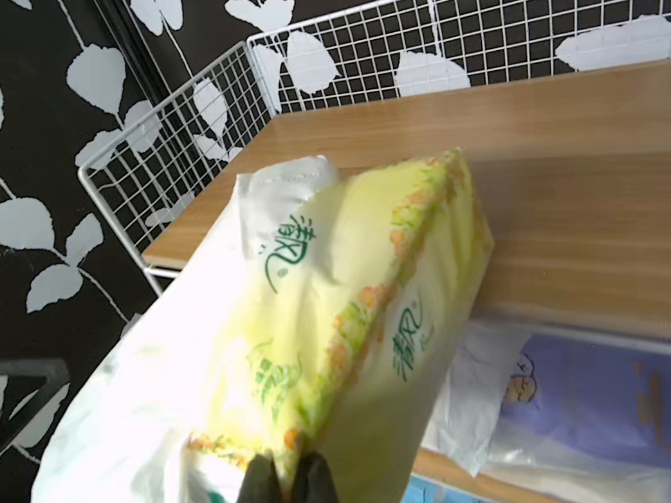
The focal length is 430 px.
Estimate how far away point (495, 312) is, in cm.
16.8
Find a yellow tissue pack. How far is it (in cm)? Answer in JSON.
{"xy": [336, 340], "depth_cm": 10.3}
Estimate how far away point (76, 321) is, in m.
0.74
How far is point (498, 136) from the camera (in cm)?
25.2
